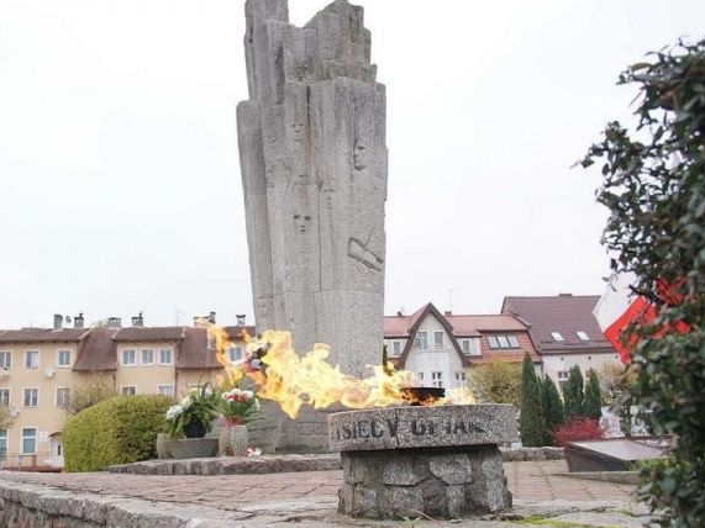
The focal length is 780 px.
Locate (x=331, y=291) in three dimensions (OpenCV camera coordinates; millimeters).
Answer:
(-307, 405, 11389)

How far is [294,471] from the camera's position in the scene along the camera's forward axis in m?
9.38

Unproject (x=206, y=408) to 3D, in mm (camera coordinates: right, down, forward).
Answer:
(-2209, 2199, 11816)

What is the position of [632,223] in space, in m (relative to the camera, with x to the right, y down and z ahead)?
(0.76, -0.11, 2.13)

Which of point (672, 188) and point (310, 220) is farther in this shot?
point (310, 220)

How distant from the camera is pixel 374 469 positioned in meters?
4.26

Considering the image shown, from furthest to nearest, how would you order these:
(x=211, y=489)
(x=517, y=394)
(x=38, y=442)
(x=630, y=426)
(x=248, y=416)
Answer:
(x=38, y=442) > (x=517, y=394) > (x=248, y=416) > (x=211, y=489) > (x=630, y=426)

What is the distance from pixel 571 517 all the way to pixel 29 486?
234 inches

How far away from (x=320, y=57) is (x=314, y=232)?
277 cm

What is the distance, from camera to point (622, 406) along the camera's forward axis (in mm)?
2043

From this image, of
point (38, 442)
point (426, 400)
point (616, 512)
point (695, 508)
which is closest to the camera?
point (695, 508)

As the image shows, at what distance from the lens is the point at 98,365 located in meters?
50.2

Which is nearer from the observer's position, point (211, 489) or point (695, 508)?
point (695, 508)

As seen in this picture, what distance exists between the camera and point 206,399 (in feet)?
39.1

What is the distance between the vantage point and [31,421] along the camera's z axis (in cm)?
5068

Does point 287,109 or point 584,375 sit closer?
point 287,109

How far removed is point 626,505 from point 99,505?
132 inches

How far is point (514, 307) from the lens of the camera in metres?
49.8

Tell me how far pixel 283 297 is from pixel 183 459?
2.78 metres

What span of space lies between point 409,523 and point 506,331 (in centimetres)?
4510

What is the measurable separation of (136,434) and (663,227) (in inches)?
467

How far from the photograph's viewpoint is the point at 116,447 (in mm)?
12496

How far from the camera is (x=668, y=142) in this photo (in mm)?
2014
